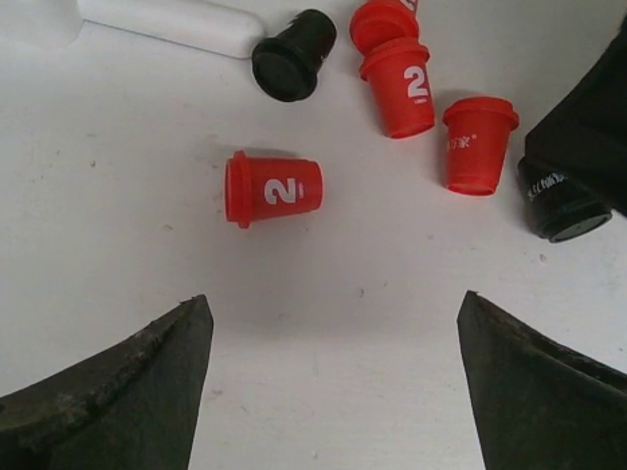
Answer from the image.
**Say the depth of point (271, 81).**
26.9 centimeters

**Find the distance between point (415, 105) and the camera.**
25.8 centimeters

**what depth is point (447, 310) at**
25.6 centimeters

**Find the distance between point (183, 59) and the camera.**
28.5 centimeters

